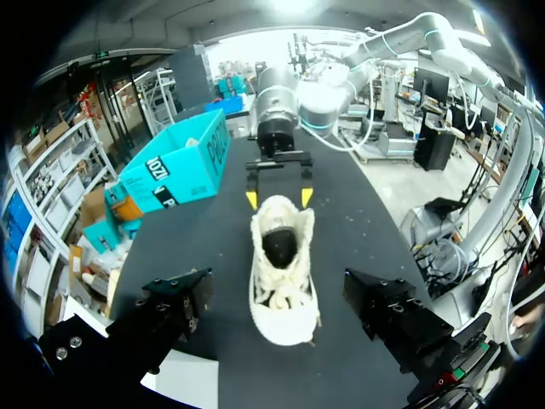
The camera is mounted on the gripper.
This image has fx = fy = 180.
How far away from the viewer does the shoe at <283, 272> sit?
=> 8.3 inches
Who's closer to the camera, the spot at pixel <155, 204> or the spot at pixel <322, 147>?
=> the spot at pixel <155, 204>
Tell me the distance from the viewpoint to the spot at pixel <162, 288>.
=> 2.4 inches
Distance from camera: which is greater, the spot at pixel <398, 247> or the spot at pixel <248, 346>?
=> the spot at pixel <398, 247>
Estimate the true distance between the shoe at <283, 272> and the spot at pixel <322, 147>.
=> 19.9 inches
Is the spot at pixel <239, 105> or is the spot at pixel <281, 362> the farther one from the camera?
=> the spot at pixel <239, 105>
